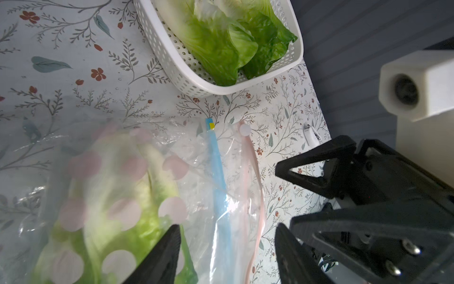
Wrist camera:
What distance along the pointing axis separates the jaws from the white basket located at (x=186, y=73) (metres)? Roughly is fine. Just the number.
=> 0.15
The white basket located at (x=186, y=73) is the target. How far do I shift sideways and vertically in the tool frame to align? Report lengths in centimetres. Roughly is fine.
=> left: 5, then up: 7
